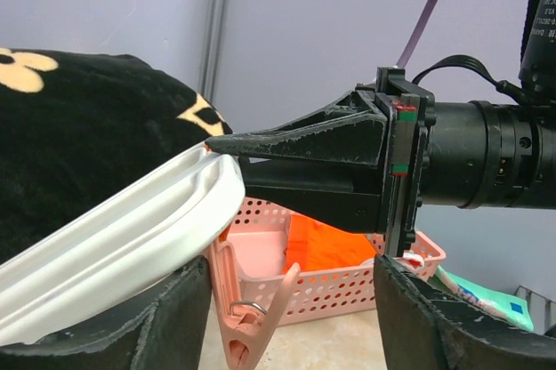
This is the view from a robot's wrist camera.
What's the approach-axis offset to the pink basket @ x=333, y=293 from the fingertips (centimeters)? approx. 13.6 cm
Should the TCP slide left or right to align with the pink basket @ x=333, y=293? right
